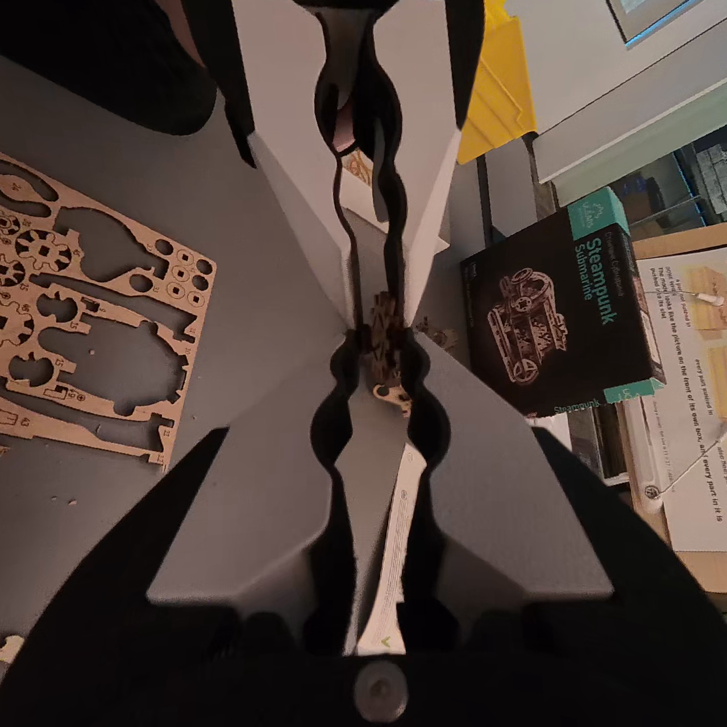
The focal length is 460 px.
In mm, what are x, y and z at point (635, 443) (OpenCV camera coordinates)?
(246, 73, 395)

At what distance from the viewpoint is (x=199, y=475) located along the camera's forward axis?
3.32 inches

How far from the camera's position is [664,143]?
2.98m

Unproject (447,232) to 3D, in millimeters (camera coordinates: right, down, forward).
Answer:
(88, -132, 467)

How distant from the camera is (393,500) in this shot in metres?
0.35

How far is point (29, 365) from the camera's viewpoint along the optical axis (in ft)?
0.72

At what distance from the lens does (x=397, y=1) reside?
0.15 meters

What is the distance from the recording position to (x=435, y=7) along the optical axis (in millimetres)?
144

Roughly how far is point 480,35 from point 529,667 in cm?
16.9

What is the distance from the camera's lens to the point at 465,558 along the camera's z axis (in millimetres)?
67

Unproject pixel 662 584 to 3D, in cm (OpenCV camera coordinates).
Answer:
(4.3, 3.1, 6.2)

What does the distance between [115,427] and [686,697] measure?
9.73 inches

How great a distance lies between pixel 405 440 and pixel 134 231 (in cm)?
24.7

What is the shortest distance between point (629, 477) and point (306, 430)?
1.339 ft

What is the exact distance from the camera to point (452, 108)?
0.14 meters

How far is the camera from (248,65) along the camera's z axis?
0.444 ft
